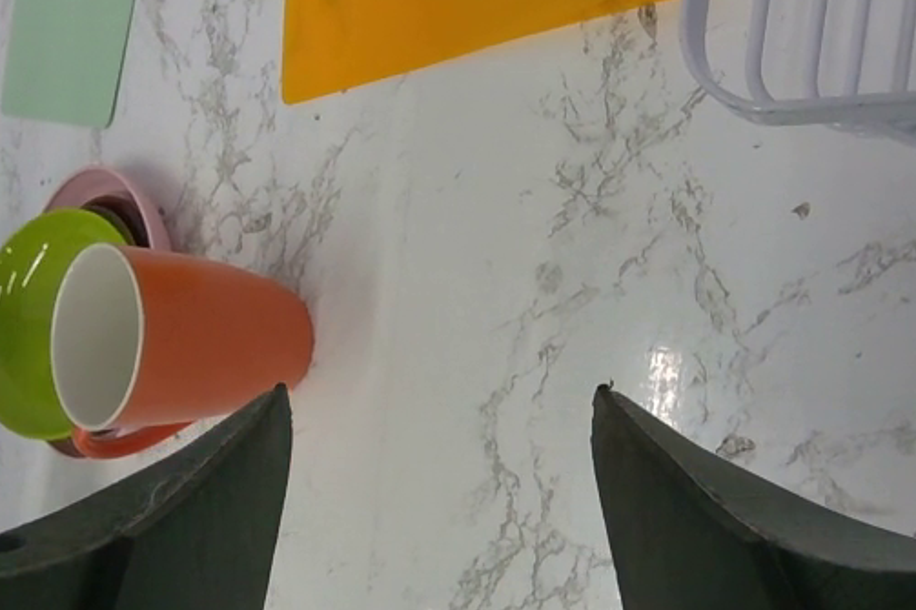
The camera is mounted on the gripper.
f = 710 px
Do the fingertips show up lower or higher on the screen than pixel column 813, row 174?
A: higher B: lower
B: lower
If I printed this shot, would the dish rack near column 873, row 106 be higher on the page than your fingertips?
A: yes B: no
A: yes
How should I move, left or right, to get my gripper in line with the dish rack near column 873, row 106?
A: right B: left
A: right
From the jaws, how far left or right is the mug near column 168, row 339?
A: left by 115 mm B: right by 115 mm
A: left by 115 mm
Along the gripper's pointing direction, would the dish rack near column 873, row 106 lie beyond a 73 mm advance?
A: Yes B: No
B: No
